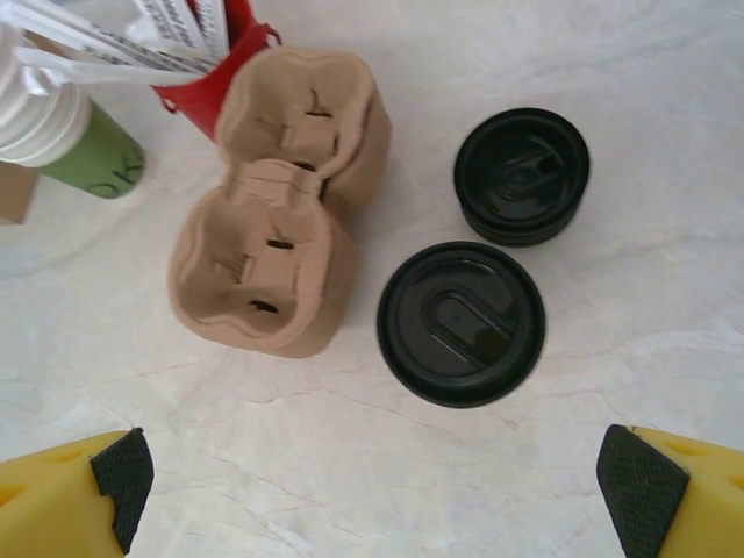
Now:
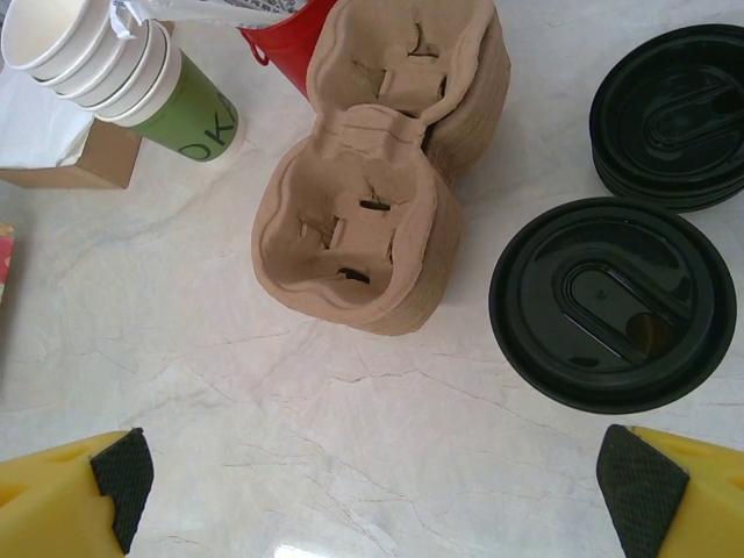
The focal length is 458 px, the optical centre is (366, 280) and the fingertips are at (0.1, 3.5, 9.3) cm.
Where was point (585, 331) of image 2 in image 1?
[445, 346]
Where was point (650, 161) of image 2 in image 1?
[499, 208]
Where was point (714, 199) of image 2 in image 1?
[545, 237]
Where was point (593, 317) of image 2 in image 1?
[451, 334]
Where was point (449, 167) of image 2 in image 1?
[344, 211]
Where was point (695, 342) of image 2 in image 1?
[518, 349]
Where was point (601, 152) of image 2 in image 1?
[463, 201]
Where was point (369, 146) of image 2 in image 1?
[274, 195]
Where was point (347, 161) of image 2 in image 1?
[254, 207]
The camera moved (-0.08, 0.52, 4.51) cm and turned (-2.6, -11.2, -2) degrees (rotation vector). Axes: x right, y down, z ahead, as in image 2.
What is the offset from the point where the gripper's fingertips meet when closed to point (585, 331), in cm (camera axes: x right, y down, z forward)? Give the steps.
Match in image 1: (445, 346)
Lens distortion: small
Corrected for the turn = (445, 346) rotated by (2.6, 11.2, 2) degrees = (539, 332)
Parallax in x = 539 - 585 = -46 px
Pixels from centre = 539 - 366 = 173 px
Depth = (focal length * move right - pixels from centre * move ahead) / parallax = (458 * (-0.08) - 173 * 4.51) / (-46) = (-36.64 - 780.23) / (-46) = -816.87 / (-46) = 17.8 cm
Right of the camera = (x - centre x) * depth / focal length = (585 - 366) * 17.8 / 458 = 8.5 cm
Down from the camera = (y - centre y) * depth / focal length = (331 - 280) * 17.8 / 458 = 2.0 cm
Offset = (right, down, depth) - fingertips = (8.5, 2.0, 17.8) - (0.1, 3.5, 9.3) = (8.4, -1.5, 8.5) cm
Is that point where the fingertips would close? no
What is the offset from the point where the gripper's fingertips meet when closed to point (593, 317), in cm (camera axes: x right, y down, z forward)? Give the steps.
Match in image 1: (451, 334)
Lens distortion: small
Corrected for the turn = (451, 334) rotated by (2.6, 11.2, 2) degrees = (546, 320)
Parallax in x = 546 - 593 = -47 px
Pixels from centre = 546 - 366 = 180 px
Depth = (focal length * move right - pixels from centre * move ahead) / parallax = (458 * (-0.08) - 180 * 4.51) / (-47) = (-36.64 - 811.8) / (-47) = -848.44 / (-47) = 18.1 cm
Right of the camera = (x - centre x) * depth / focal length = (593 - 366) * 18.1 / 458 = 9.0 cm
Down from the camera = (y - centre y) * depth / focal length = (317 - 280) * 18.1 / 458 = 1.5 cm
Offset = (right, down, depth) - fingertips = (9.0, 1.5, 18.1) - (0.1, 3.5, 9.3) = (8.9, -2.0, 8.8) cm
Is that point where the fingertips would close? no
